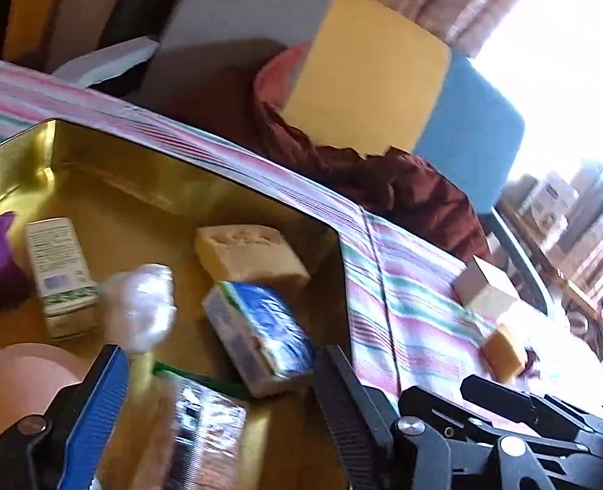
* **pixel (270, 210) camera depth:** 31 cm
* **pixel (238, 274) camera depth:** 24 cm
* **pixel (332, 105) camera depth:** 96 cm
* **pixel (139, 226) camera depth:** 28 cm
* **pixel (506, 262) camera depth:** 167 cm
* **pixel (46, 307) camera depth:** 15 cm
